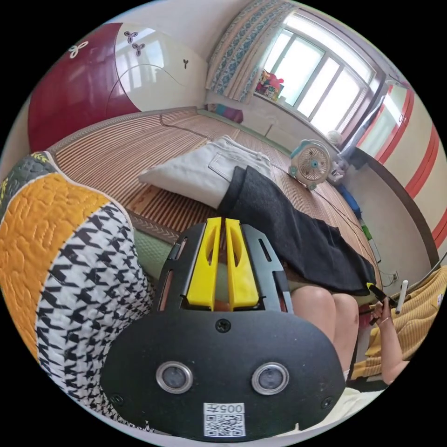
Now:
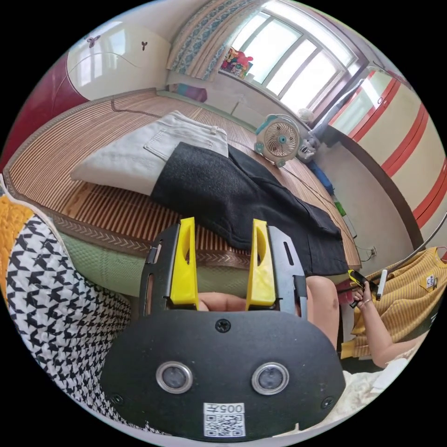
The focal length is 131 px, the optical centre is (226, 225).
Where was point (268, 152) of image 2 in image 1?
[301, 175]
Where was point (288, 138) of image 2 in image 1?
[320, 163]
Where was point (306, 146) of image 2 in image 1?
[335, 169]
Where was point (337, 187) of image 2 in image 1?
[364, 210]
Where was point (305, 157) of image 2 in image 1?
[335, 180]
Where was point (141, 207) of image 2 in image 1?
[201, 216]
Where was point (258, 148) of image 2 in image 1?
[292, 171]
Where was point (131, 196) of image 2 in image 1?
[191, 205]
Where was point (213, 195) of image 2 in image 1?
[264, 213]
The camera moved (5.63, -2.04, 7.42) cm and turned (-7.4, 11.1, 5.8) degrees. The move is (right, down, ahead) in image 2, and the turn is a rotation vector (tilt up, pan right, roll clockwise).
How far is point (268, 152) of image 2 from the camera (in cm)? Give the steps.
Same point in image 1: (301, 175)
Lens distortion: too large to triangulate
Estimated depth ~ 80.0 cm
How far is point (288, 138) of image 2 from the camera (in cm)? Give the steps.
Same point in image 1: (320, 163)
Lens distortion: too large to triangulate
Estimated depth ~ 73.2 cm
